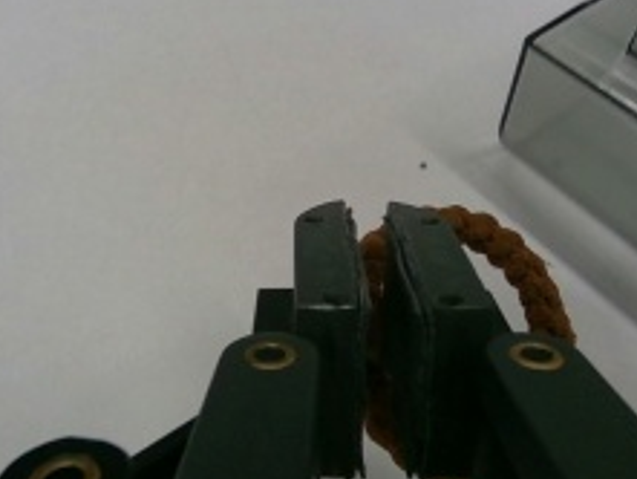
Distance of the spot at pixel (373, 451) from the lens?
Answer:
About 0.141 metres.
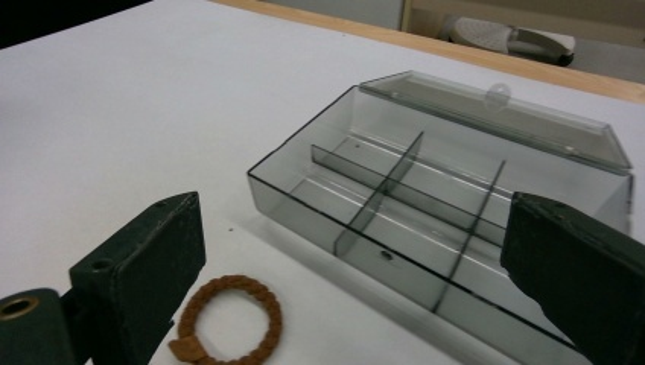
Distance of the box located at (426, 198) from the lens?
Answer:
About 0.205 metres.
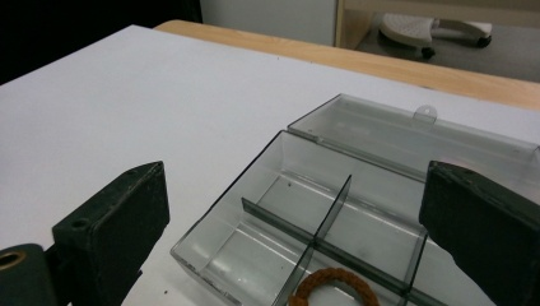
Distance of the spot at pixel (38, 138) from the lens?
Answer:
About 0.320 metres.
